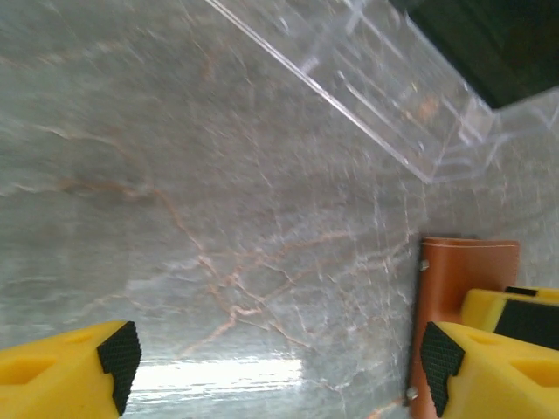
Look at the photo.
> farther from camera: point (279, 204) or point (156, 117)?
point (279, 204)
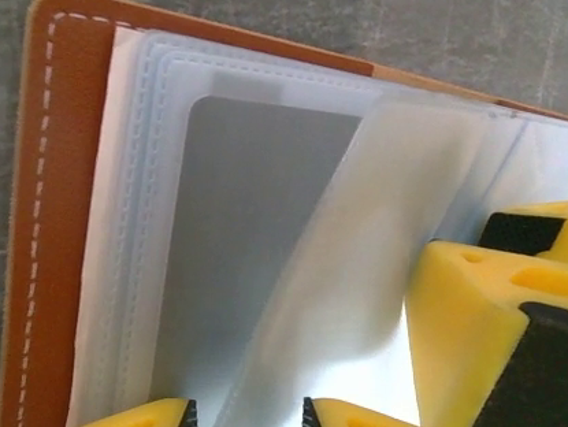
> farther from camera: point (110, 71) or point (426, 386)?
point (426, 386)
